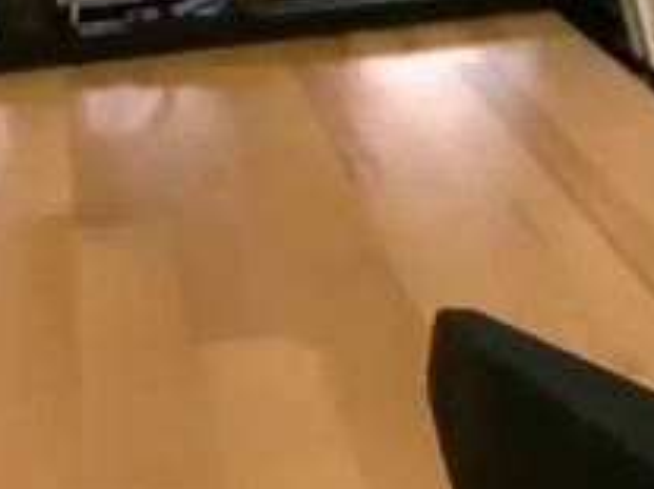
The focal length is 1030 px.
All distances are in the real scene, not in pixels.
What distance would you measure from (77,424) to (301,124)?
25.3 centimetres

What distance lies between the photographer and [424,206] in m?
0.512

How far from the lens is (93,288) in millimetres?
451

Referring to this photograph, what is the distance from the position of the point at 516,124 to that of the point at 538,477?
502 mm

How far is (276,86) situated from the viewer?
62.3 centimetres

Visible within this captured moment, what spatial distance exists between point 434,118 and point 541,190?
0.088 metres

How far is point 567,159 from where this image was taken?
55.1cm

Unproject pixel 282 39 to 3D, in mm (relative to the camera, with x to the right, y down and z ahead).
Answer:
(-31, -135, 678)

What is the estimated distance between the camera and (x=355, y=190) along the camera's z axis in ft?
1.712

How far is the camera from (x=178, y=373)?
0.405 meters

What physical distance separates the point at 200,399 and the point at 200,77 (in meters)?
0.290

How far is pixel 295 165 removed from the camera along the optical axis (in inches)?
21.34

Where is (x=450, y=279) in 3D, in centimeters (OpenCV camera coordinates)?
(4.9, 1.4, 46.3)

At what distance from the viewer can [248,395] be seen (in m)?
0.397

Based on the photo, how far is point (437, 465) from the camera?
0.373m

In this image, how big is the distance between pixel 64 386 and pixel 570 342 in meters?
0.198

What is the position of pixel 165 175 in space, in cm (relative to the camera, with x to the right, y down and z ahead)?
(-8.5, -3.6, 53.4)
